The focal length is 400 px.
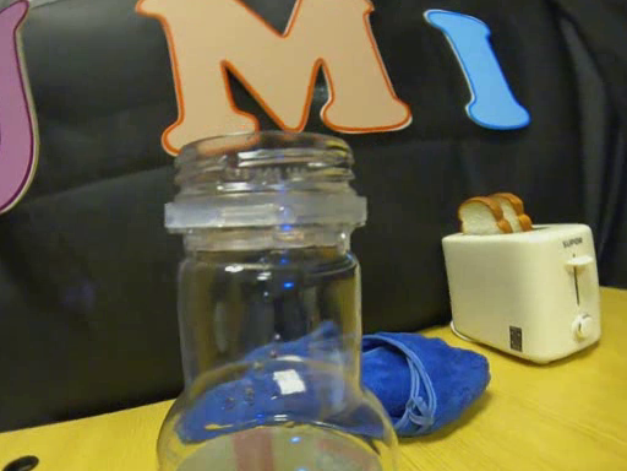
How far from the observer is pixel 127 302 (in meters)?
0.444

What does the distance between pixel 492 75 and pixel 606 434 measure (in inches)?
25.26

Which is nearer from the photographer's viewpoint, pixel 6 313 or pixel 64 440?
pixel 64 440

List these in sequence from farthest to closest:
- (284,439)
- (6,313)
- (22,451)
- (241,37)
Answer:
(241,37), (6,313), (22,451), (284,439)

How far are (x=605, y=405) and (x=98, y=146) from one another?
633mm

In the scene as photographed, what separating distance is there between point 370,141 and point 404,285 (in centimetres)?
23.2

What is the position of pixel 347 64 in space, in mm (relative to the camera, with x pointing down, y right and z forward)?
(-290, 52, 528)

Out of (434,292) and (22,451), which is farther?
(434,292)

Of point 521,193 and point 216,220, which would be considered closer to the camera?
point 216,220

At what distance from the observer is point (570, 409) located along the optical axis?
0.257m

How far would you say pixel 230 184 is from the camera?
80 mm

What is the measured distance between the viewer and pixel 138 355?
17.51 inches

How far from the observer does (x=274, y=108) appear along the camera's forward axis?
49.8 centimetres

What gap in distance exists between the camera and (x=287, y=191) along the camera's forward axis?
0.081 m

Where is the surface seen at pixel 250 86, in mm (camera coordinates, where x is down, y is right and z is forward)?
(-231, -78, 489)

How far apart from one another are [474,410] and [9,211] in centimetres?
59.8

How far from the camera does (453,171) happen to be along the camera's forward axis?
22.23 inches

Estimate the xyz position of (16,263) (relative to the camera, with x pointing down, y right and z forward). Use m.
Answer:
(0.017, -0.382, 0.404)

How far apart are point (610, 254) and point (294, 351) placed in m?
0.866

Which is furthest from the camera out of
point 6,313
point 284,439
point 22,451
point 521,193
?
point 521,193

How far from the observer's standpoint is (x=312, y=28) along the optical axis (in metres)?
0.516

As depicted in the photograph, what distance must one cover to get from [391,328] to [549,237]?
0.273 meters

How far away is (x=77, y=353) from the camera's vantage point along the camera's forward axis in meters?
0.422
